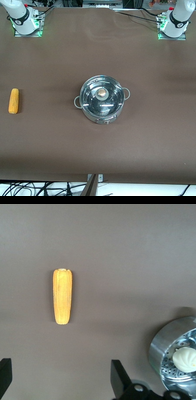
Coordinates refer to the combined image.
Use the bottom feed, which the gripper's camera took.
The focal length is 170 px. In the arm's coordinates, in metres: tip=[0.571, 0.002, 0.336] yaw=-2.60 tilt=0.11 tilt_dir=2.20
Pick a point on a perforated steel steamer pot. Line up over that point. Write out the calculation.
Perforated steel steamer pot: pixel (164, 350)
Going straight down, the gripper lands at: (67, 299)
Error right in the picture ≈ 0.261 m
Error up in the picture ≈ -0.137 m
Picture right, in the arm's axes = (cos(yaw), sin(yaw)) = (cos(-2.60), sin(-2.60)) = (-0.857, -0.516)
Picture up, in the arm's axes = (-sin(yaw), cos(yaw)) = (0.516, -0.857)
Move = error right × picture right + error up × picture up = 0.261 × (-0.857, -0.516) + (-0.137) × (0.516, -0.857) = (-0.294, -0.017) m
New position = tip + move = (0.571, 0.002) + (-0.294, -0.017) = (0.277, -0.015) m
Length of the move = √((-0.294)² + (-0.017)²) = 0.294 m
Lined up already (within 0.02 m)? 0.294 ≥ 0.02, so no
